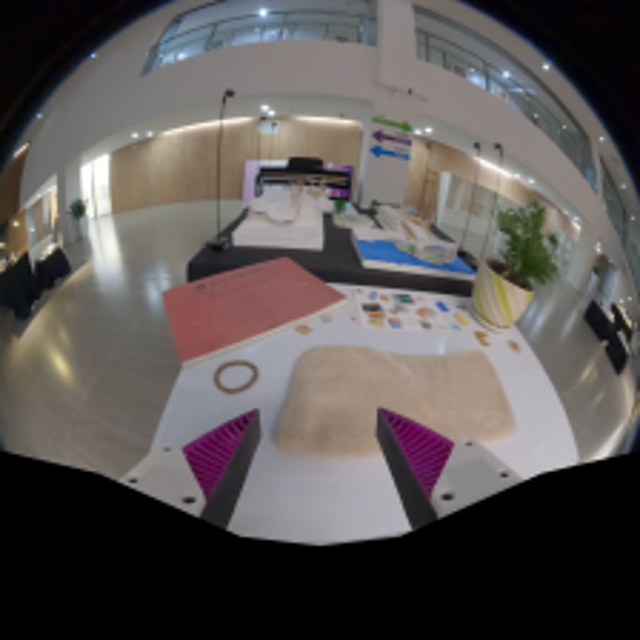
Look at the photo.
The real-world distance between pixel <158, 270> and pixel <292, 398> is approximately 9 ft.
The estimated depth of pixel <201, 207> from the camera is 15 ft.
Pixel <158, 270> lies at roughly 8 ft from the camera.
